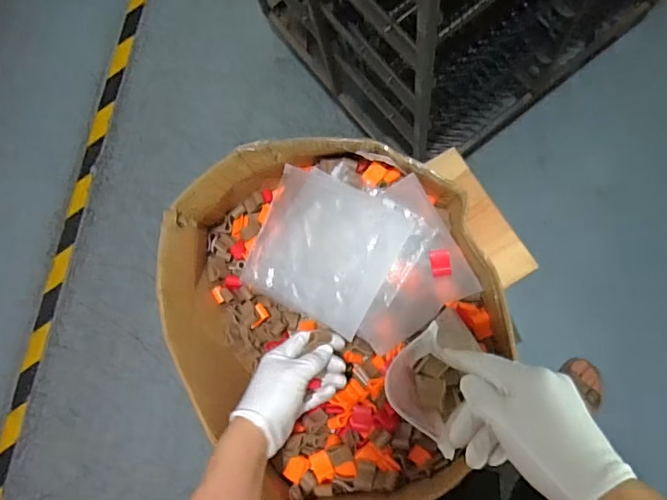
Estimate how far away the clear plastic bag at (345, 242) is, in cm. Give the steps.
Opposite edges: (282, 174), (424, 250)
True span ~ 18.1 cm
Span in pixels = sqrt((424 - 282)**2 + (250 - 174)**2) = 161 px
Focal length ~ 510 px
Distance = focal length * true span / span in pixels = 510 * 18.1 / 161 = 57.3 cm
